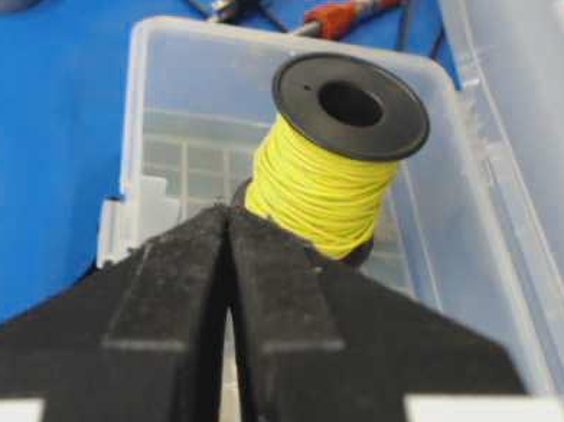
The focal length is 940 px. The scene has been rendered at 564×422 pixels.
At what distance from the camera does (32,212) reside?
1.512 feet

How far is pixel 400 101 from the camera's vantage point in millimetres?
400

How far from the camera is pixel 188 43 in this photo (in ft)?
1.536

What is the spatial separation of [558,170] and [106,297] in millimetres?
325

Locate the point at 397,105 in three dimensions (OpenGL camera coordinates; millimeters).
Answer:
(48, 44, -398)

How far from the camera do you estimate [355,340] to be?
3.94 inches

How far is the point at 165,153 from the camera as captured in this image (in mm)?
488

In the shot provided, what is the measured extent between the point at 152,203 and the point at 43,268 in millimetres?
86

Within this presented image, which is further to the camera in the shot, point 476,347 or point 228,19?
point 228,19

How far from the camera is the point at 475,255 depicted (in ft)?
1.367

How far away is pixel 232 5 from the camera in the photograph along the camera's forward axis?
59.8 cm

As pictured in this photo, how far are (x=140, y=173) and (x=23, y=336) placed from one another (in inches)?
11.24

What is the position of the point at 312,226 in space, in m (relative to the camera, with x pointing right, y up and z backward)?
(0.013, -0.007, -0.401)

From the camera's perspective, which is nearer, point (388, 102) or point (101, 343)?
point (101, 343)

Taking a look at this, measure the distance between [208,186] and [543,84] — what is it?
169mm

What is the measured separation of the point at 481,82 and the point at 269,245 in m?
0.370

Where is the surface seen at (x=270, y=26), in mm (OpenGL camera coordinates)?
(-8, 120, -610)

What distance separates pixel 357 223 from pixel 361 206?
11 millimetres

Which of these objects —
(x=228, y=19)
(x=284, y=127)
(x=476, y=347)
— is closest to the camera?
(x=476, y=347)

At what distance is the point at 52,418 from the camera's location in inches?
3.29

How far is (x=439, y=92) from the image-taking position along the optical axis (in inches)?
18.64

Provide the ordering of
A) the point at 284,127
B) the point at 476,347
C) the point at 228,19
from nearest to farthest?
the point at 476,347 → the point at 284,127 → the point at 228,19
